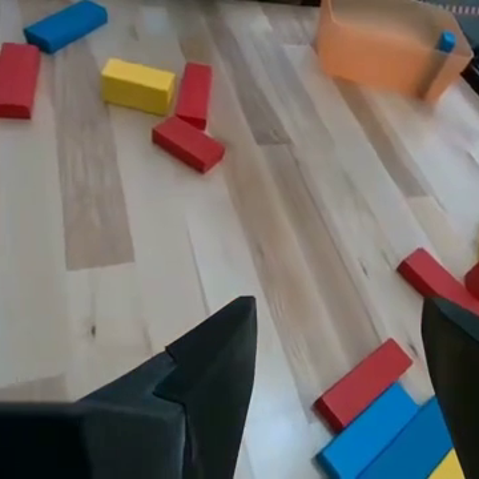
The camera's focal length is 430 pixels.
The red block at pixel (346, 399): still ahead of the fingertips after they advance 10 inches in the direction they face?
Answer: No.
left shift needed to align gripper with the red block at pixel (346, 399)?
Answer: No.
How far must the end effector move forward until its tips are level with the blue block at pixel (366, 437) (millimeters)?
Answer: 115 millimeters.
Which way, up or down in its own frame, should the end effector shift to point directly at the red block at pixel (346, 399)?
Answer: Down.
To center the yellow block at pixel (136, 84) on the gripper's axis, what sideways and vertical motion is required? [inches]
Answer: Left: 6.3 inches and up: 2.0 inches.
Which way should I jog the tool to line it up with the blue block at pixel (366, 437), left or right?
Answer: Right.
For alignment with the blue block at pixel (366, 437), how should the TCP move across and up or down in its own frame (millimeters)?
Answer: Right: 32 millimeters and down: 156 millimeters.
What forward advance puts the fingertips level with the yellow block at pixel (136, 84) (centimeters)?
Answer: 32.3 centimeters.
